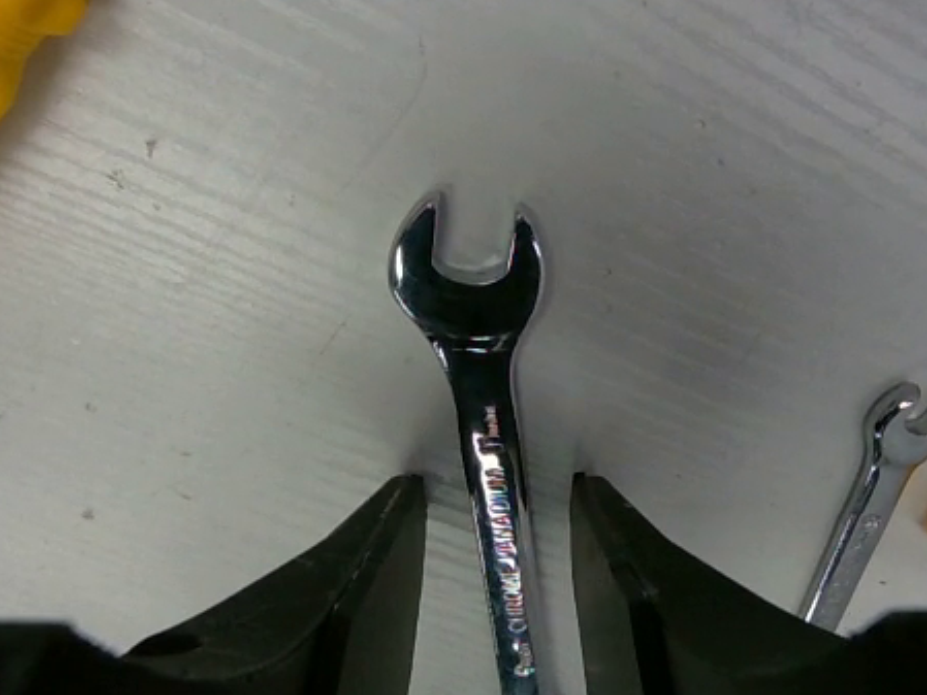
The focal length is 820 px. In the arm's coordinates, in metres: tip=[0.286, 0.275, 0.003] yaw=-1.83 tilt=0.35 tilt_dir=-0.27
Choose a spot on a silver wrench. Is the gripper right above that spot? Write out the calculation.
Silver wrench: at (486, 467)
Going straight down, the gripper lands at: (494, 491)
Offset right in the picture ≈ -0.002 m
Offset up in the picture ≈ 0.007 m
Picture right, in the arm's axes = (cos(yaw), sin(yaw)) = (cos(-1.83), sin(-1.83)) = (-0.256, -0.967)
Picture up, in the arm's axes = (-sin(yaw), cos(yaw)) = (0.967, -0.256)
Move = offset right · picture right + offset up · picture up = -0.002 · (-0.256, -0.967) + 0.007 · (0.967, -0.256) = (0.007, 0.000) m
Target = tip + move = (0.286, 0.275) + (0.007, 0.000) = (0.293, 0.275) m
Length of the move = √(0.007² + 0.000²) = 0.007 m
Lined up (within 0.02 m)? 0.007 < 0.02, so yes
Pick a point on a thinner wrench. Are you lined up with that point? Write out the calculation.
Thinner wrench: at (874, 493)
Going straight down, the gripper lands at: (494, 491)
Offset right in the picture ≈ 0.068 m
Offset up in the picture ≈ 0.000 m
Picture right, in the arm's axes = (cos(yaw), sin(yaw)) = (cos(-1.83), sin(-1.83)) = (-0.256, -0.967)
Picture up, in the arm's axes = (-sin(yaw), cos(yaw)) = (0.967, -0.256)
Move = offset right · picture right + offset up · picture up = 0.068 · (-0.256, -0.967) + 0.000 · (0.967, -0.256) = (-0.017, -0.066) m
Target = tip + move = (0.286, 0.275) + (-0.017, -0.066) = (0.269, 0.209) m
Length of the move = √((-0.017)² + (-0.066)²) = 0.068 m
Lined up (within 0.02 m)? 0.068 ≥ 0.02, so no
